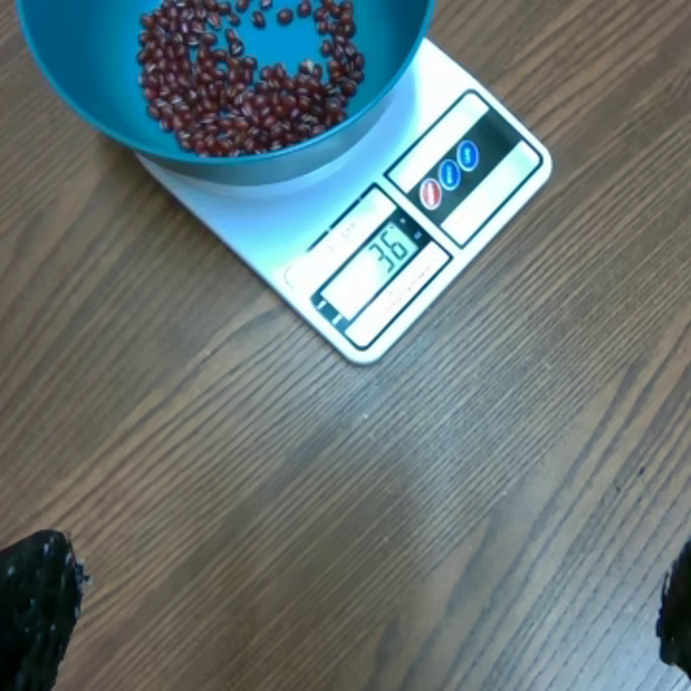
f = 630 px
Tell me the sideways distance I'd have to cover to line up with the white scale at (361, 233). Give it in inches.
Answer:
0.4in to the left or so.
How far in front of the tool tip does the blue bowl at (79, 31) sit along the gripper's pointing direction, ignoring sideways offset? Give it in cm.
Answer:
That'd be 22.8cm.
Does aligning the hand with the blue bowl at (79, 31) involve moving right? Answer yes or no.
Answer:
no
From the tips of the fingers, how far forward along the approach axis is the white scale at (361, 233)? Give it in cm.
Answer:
I'd say 23.5cm.
